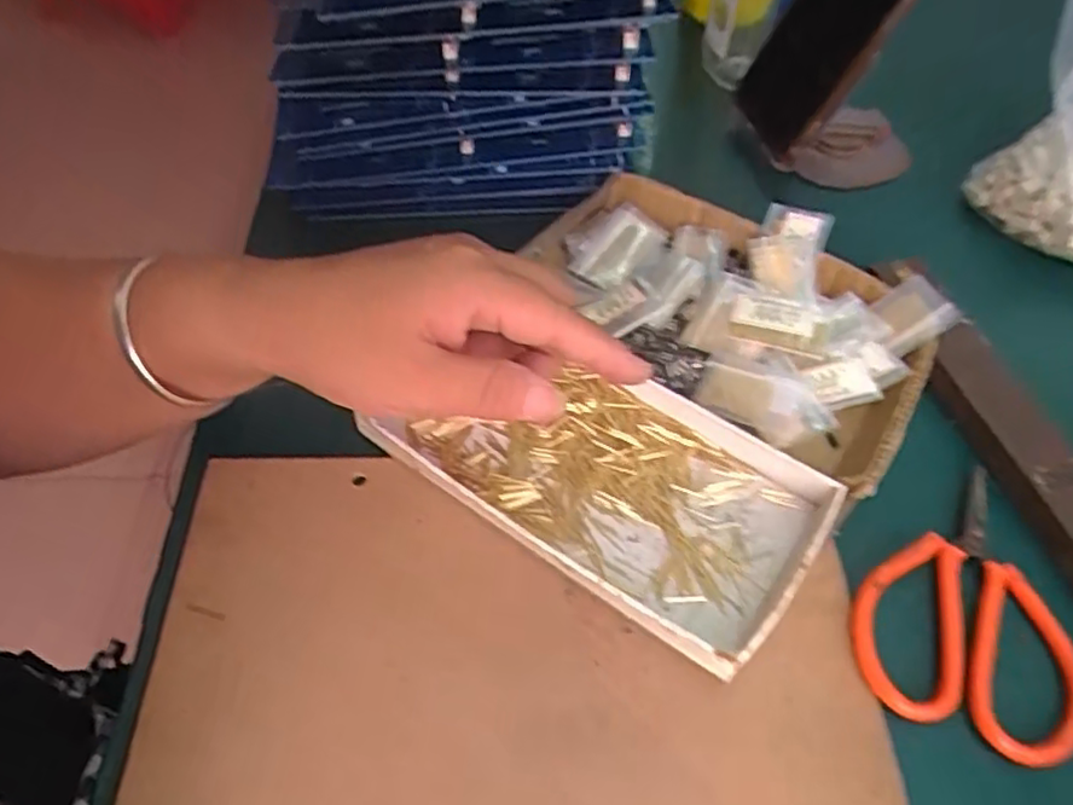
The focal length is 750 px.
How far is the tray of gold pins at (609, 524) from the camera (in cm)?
31.3
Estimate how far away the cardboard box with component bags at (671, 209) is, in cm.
36.5
